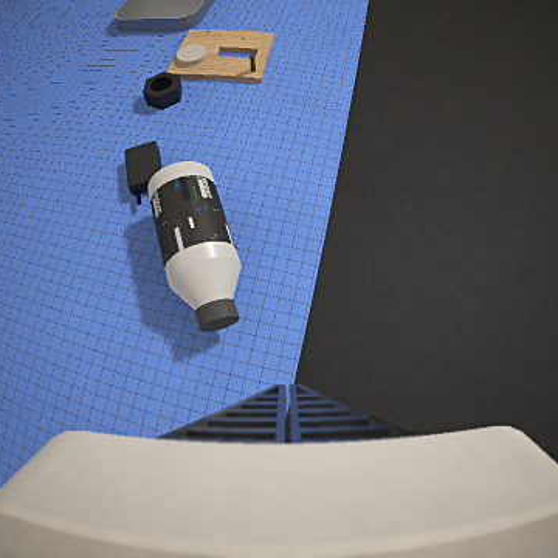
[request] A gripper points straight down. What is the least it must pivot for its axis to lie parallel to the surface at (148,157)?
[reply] 88 deg
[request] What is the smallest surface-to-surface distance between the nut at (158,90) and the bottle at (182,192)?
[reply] 0.127 metres
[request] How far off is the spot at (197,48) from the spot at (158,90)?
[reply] 0.073 metres
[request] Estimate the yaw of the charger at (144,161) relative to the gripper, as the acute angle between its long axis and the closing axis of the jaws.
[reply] 73 deg
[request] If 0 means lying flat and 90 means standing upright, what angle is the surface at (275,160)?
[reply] 0 deg
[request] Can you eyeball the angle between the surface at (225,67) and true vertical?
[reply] 89 deg
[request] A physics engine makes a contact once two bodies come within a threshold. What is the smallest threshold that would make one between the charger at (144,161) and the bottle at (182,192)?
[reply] 0.006 metres
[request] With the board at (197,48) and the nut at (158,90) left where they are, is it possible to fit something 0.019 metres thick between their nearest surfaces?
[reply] No
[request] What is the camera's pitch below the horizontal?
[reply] 69 deg
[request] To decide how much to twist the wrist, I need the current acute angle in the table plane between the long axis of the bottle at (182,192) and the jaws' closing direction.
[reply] 71 deg
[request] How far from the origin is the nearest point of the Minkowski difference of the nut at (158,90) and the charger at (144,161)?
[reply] 0.059 metres
